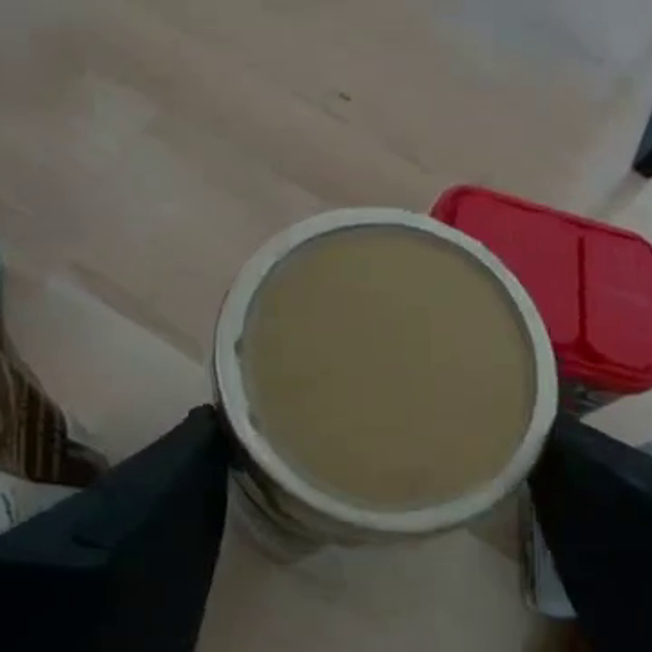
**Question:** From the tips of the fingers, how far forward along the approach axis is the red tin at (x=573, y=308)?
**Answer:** about 44 mm

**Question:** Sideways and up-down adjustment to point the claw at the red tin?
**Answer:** right by 52 mm, up by 8 mm

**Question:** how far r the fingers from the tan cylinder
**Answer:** about 18 mm

